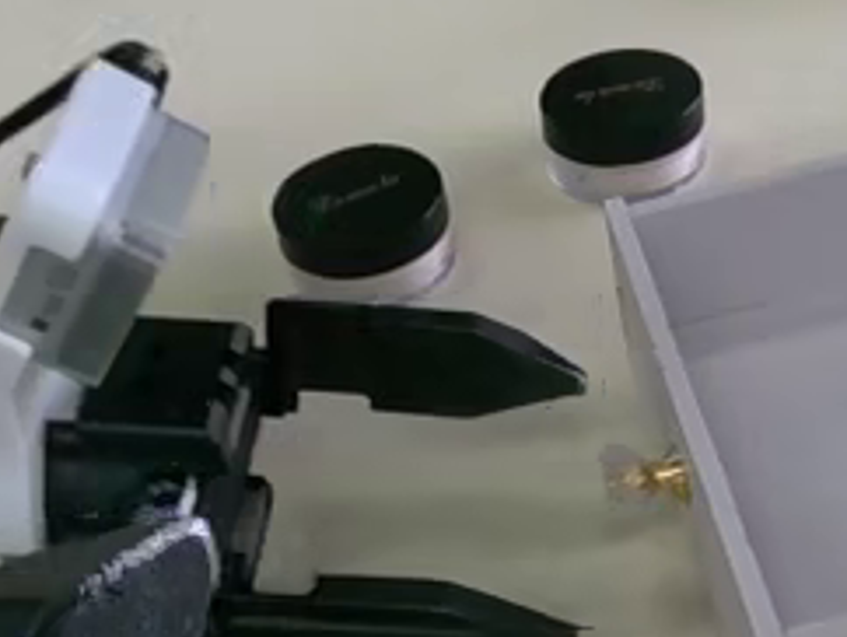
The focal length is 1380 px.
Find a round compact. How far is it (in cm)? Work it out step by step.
Position in the image: (621, 113)
Opposite edges: (542, 132), (706, 117)
Span in the image = sqrt((706 - 542)^2 + (132 - 117)^2) = 165 px
Physical span ≈ 5.2 cm
Depth = focal length * physical span / span in the image = 1380 * 5.2 / 165 = 43.5 cm
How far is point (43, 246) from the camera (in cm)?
24.4
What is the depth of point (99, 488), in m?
0.274
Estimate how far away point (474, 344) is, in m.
0.334
